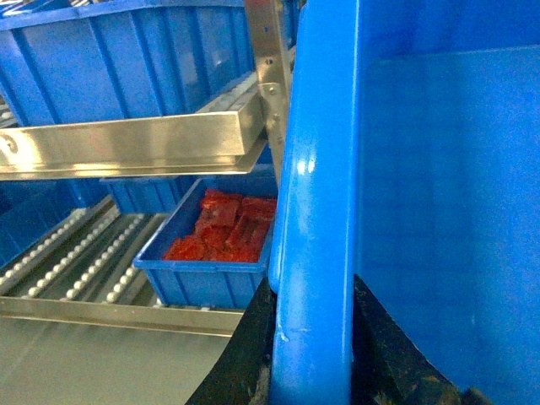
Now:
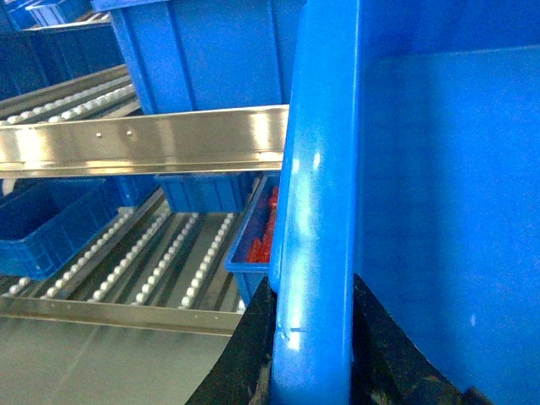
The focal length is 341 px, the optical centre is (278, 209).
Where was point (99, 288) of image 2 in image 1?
[35, 285]
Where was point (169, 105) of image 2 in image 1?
[37, 115]
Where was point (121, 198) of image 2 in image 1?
[73, 200]
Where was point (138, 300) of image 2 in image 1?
[68, 296]
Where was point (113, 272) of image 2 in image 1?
[52, 270]
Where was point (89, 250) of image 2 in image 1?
[36, 249]
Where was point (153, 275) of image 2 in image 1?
[87, 273]
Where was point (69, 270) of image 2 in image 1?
[12, 268]
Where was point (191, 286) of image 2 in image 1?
[119, 282]
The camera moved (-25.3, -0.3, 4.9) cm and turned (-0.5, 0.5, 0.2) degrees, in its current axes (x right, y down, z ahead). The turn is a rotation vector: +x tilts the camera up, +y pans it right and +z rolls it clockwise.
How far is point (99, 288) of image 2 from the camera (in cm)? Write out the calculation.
Same point in image 1: (35, 285)
Lens distortion: small
Without the rotation = (35, 285) rotated by (0.5, -0.5, -0.2) degrees = (31, 283)
Parallax in x = 31 − 99 = -68 px
Pixels from centre = 31 − 278 = -247 px
Depth = (focal length × move right − pixels from centre × move ahead) / parallax = (341 × (-25.3) − (-247) × 4.9) / (-68) = (-8627.3 − (-1210.3)) / (-68) = -7417 / (-68) = 109.1 cm
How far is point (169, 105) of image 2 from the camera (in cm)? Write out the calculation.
Same point in image 1: (37, 115)
Lens distortion: small
Without the rotation = (37, 115) rotated by (0.5, -0.5, -0.2) degrees = (32, 112)
Parallax in x = 32 − 169 = -137 px
Pixels from centre = 32 − 278 = -246 px
Depth = (focal length × move right − pixels from centre × move ahead) / parallax = (341 × (-25.3) − (-246) × 4.9) / (-137) = (-8627.3 − (-1205.4)) / (-137) = -7421.9 / (-137) = 54.2 cm
